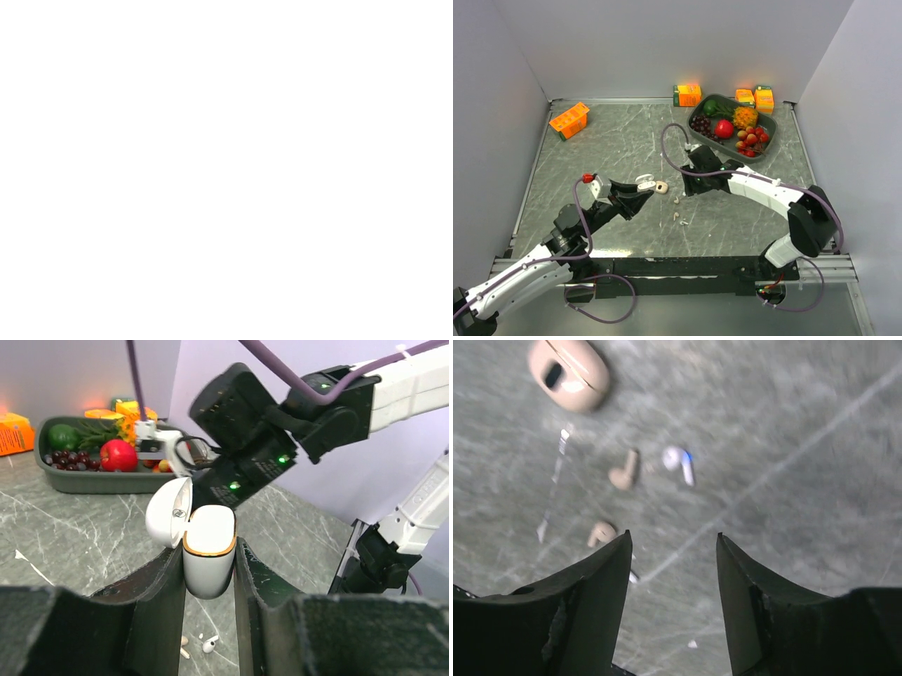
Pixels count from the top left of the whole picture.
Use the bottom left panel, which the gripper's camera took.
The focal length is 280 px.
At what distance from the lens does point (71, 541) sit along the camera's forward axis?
0.451 meters

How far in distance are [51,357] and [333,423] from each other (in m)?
0.663

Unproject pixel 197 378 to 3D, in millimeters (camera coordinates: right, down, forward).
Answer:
(-82, -417, 863)

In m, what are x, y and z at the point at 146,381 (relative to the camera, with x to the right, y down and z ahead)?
(-0.237, -0.397, 0.843)

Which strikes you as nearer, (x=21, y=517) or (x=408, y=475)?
(x=21, y=517)

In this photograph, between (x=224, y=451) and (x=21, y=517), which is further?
(x=21, y=517)

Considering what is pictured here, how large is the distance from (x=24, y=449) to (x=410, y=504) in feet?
2.461

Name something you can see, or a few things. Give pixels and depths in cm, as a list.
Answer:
- white charging case (208, 540): 11.5 cm

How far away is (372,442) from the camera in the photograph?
0.669 metres

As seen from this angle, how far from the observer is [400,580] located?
1.449 feet

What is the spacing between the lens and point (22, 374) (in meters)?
0.583

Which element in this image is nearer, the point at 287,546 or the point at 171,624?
the point at 171,624

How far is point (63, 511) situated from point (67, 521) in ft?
0.089

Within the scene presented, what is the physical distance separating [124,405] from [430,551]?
919 millimetres

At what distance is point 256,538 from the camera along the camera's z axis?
1.932ft

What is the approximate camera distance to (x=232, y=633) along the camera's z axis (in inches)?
15.79

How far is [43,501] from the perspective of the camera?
1.653 feet

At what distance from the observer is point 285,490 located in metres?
0.790
